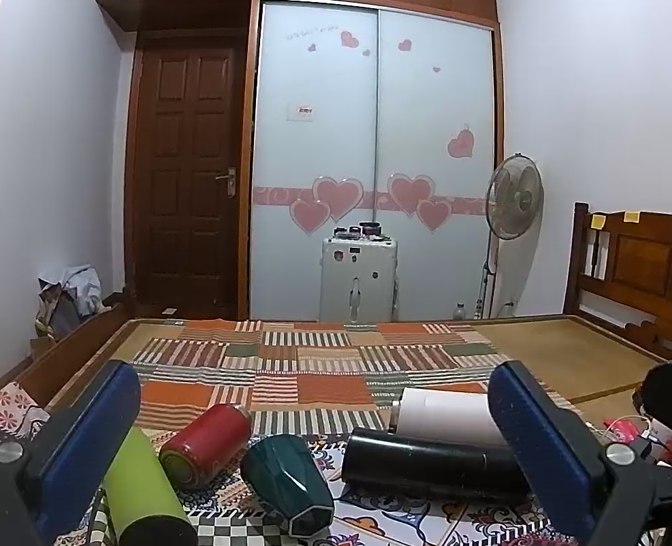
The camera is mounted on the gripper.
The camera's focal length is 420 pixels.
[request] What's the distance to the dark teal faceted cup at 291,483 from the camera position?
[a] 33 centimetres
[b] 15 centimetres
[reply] a
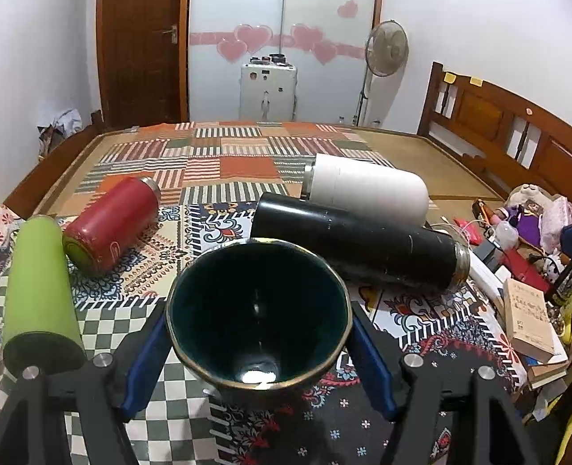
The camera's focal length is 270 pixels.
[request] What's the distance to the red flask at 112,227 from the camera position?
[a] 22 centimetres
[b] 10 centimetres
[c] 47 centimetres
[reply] a
